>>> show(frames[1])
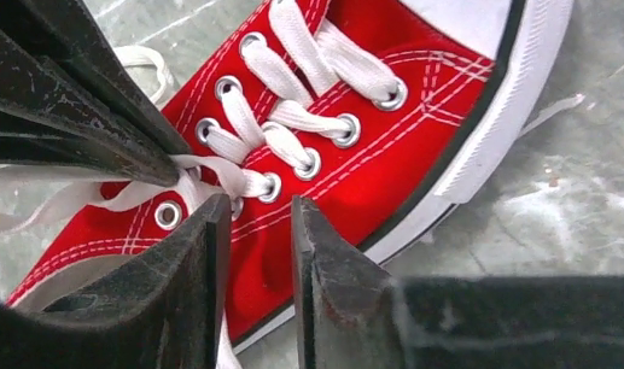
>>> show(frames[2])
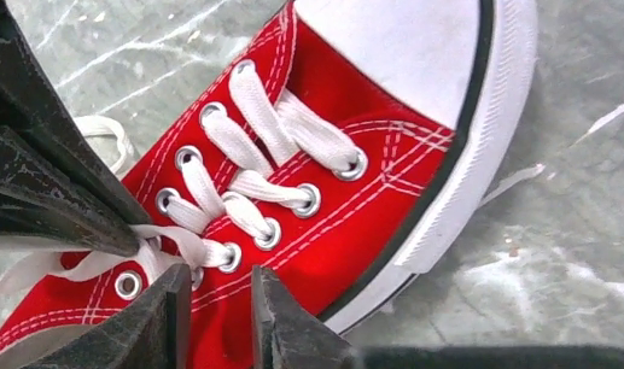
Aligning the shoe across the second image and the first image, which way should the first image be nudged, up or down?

down

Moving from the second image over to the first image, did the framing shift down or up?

down

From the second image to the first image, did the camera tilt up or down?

down

